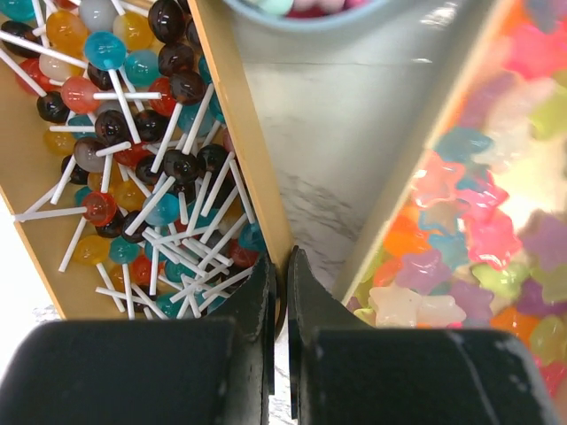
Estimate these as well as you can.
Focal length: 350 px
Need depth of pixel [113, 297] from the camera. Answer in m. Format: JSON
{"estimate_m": 0.175}
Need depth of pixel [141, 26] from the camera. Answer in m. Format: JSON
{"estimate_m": 0.144}
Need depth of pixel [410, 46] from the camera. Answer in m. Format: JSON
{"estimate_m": 0.132}
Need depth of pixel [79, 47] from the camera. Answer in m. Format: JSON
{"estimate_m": 0.150}
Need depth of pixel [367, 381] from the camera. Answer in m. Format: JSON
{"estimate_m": 0.030}
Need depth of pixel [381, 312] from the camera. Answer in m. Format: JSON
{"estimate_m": 0.165}
